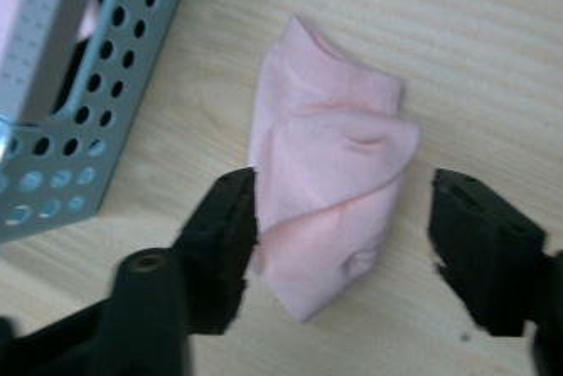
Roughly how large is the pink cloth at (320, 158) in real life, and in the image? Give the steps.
True span ≈ 11.4 cm
Edges: (274, 292), (353, 64)
Apparent span = √((353 − 274)² + (292 − 64)²) = 241 px
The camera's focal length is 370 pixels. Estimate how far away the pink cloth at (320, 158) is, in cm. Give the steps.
Depth = focal length × true span / apparent span = 370 × 11.4 / 241 = 17.5 cm
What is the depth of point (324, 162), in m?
0.165
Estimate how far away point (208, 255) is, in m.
0.070
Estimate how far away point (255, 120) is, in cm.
18.0
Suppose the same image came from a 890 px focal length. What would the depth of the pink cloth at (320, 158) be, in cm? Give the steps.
Depth = focal length × true span / apparent span = 890 × 11.4 / 241 = 42.1 cm
